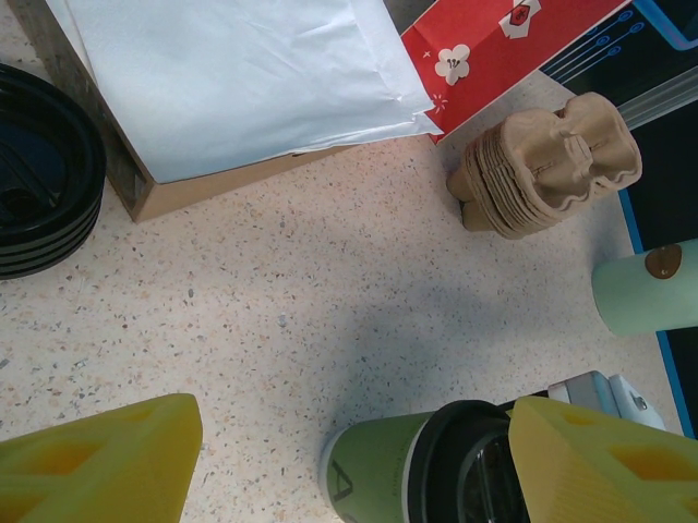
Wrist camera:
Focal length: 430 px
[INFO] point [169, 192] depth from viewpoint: 23 cm
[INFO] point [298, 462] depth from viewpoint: 27 cm
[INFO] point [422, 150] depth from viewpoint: 44 cm
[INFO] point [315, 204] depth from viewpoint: 34 cm
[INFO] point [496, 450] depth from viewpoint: 19 cm
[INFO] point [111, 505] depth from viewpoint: 6 cm
